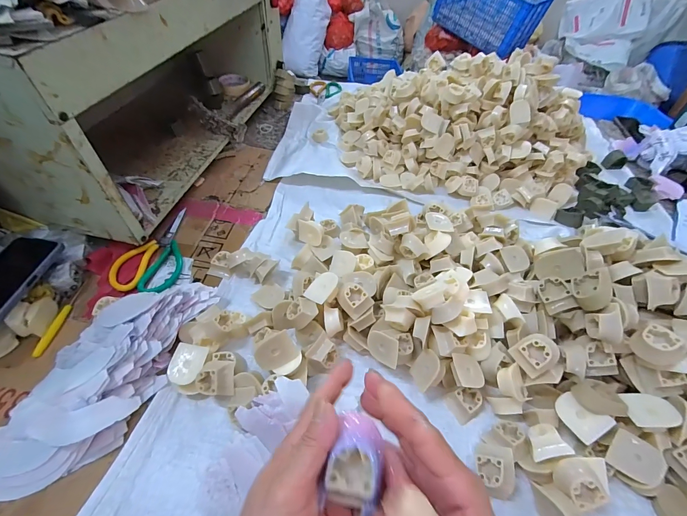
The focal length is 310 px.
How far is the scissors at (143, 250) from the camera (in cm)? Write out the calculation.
Edge pixels: (108, 273), (184, 216)
Real size parallel to the image plane ≈ 17.0 cm
Apparent size = √((184 - 108)² + (273 - 216)²) = 95 px
Distance from the camera = focal length · real size / apparent size = 310 · 17.0 / 95 = 55.5 cm
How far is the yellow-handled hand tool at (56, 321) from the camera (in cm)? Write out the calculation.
Edge pixels: (80, 290), (32, 357)
Real size parallel to the image plane ≈ 12.3 cm
Apparent size = √((80 - 32)² + (357 - 290)²) = 82 px
Distance from the camera = focal length · real size / apparent size = 310 · 12.3 / 82 = 46.5 cm
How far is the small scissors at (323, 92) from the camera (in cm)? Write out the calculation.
Edge pixels: (309, 89), (342, 89)
Real size parallel to the image plane ≈ 10.6 cm
Apparent size = 342 - 309 = 33 px
Distance from the camera = focal length · real size / apparent size = 310 · 10.6 / 33 = 99.6 cm
